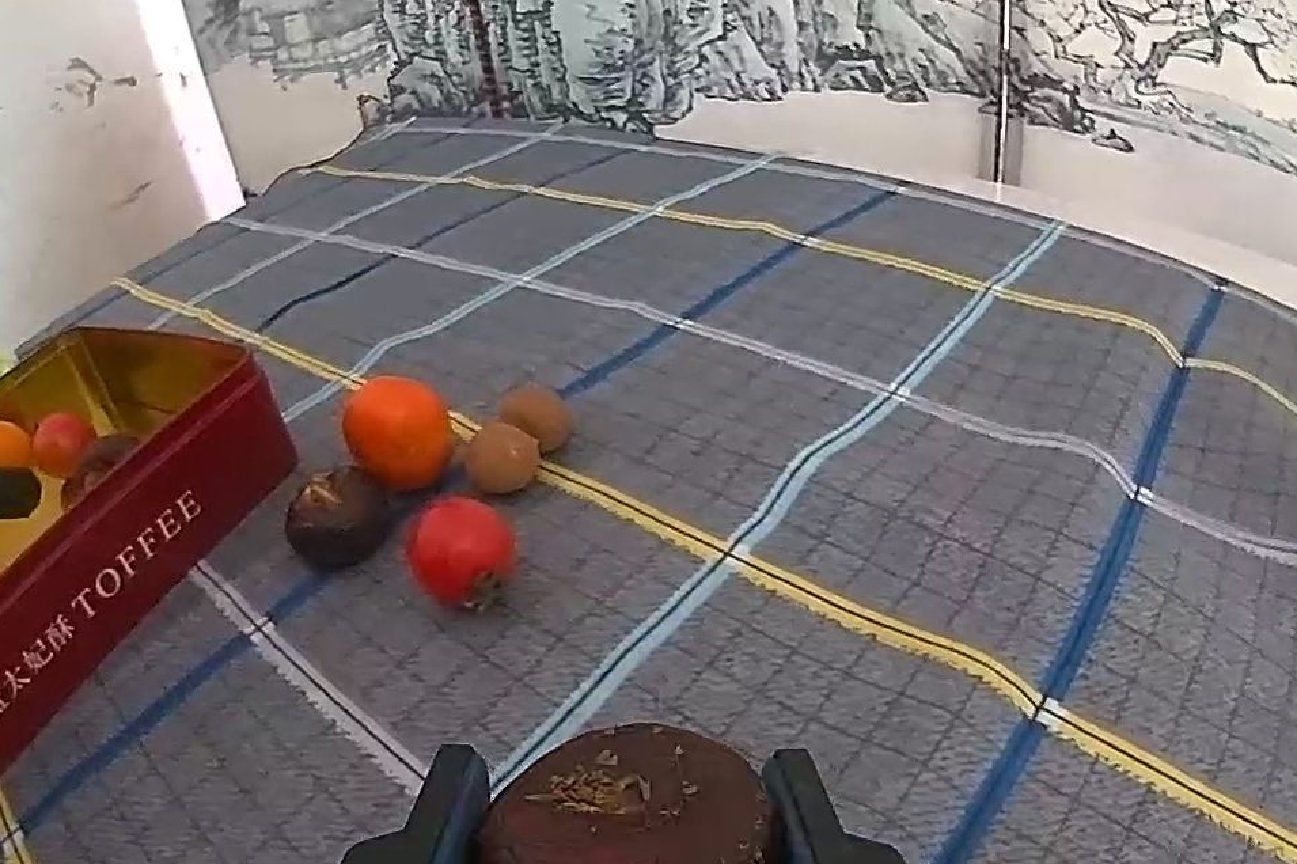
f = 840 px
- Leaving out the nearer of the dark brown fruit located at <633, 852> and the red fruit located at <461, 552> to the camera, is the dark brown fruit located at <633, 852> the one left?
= no
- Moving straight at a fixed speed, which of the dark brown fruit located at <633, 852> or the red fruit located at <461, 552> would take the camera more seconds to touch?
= the red fruit
